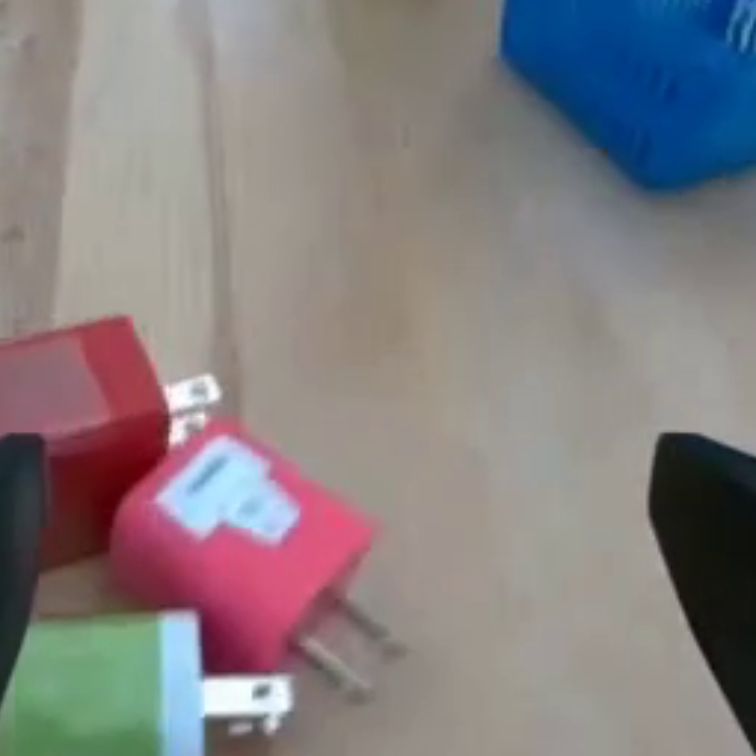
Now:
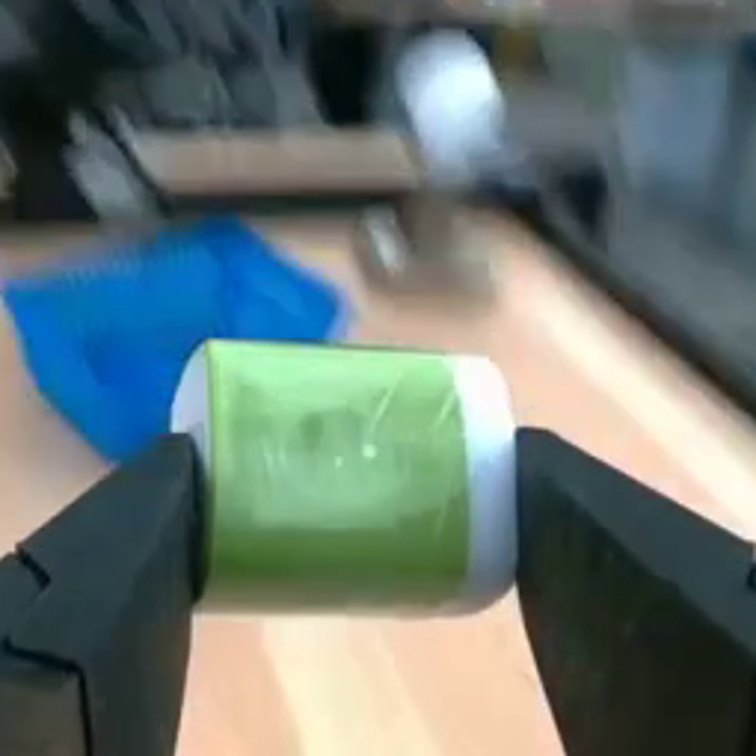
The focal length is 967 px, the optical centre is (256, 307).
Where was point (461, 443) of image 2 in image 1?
moved
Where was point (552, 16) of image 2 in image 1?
out of view
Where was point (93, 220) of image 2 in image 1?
out of view
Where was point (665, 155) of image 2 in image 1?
out of view
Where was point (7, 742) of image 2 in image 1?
on the gripper
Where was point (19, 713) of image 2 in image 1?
on the gripper
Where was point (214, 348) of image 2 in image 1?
moved
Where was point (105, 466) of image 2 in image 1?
[618, 179]
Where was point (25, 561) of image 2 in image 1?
on the gripper
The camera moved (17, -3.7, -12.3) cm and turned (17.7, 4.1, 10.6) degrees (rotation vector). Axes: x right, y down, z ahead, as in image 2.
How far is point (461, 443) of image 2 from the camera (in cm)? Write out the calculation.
Match in image 1: it moved, so can't triangulate
Estimated depth ≈ 10.0 cm
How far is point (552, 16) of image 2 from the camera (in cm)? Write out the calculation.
Match in image 1: out of view, so can't triangulate
Estimated depth ≈ 217.8 cm
